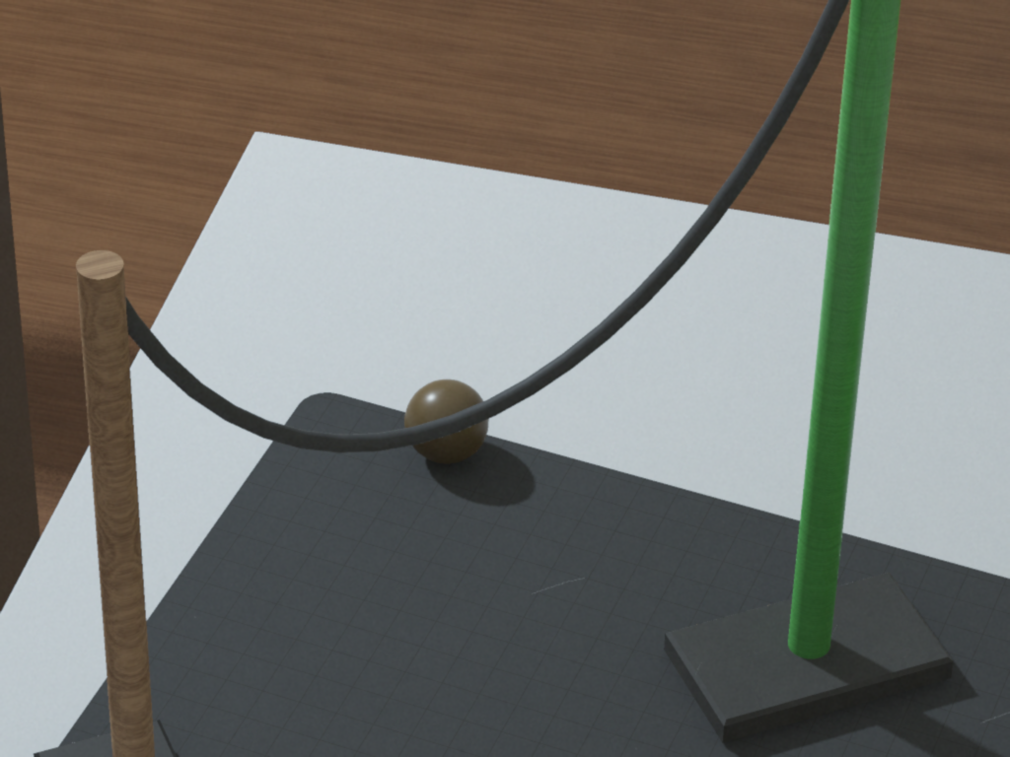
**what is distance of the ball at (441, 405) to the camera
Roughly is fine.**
It's roughly 6 feet from the lens.

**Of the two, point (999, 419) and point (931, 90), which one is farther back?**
Farther: point (931, 90)

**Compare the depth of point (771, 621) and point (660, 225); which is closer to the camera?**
Going with point (771, 621).

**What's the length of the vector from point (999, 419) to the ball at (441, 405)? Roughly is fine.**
Around 1 foot, point to point.

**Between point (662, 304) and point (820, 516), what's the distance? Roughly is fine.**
Best guess: 1 foot.

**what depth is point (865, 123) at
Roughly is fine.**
Its depth is about 5 feet.

